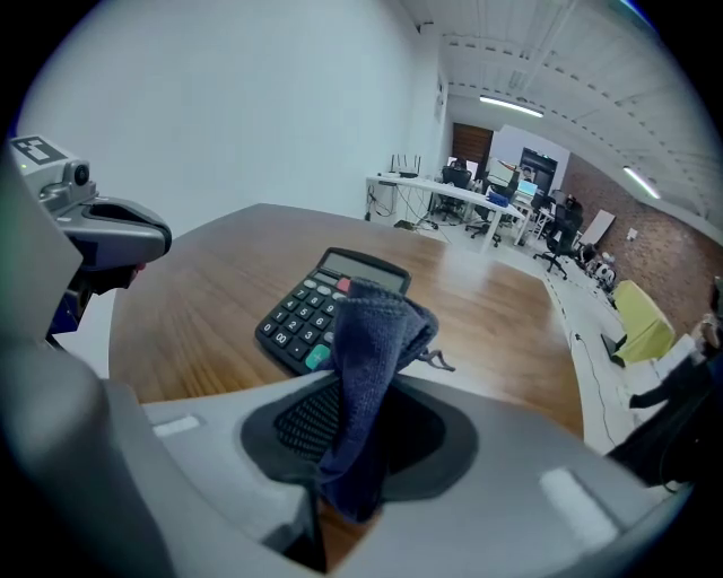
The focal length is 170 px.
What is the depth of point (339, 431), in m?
0.075
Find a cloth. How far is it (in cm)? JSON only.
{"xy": [382, 332], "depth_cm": 7.8}
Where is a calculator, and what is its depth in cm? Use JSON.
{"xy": [297, 332], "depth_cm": 15.2}
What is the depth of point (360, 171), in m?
1.145
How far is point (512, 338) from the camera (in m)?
0.174
